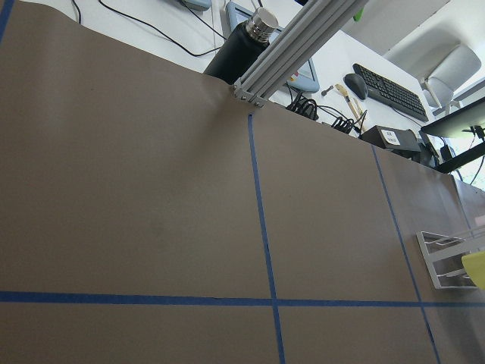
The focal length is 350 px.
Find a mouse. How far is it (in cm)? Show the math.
Location: (354, 81)
Edge pixels: (347, 74), (367, 93)
Span in pixels = sqrt((367 - 347)^2 + (93 - 74)^2) = 28 px
Real span: about 9.6 cm
Depth = focal length * real span / span in pixels = 350 * 9.6 / 28 = 120.0 cm
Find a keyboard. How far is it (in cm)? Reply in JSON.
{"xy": [386, 91], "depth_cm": 136.9}
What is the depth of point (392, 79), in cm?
151.3
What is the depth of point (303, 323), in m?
0.53
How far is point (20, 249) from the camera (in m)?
0.36
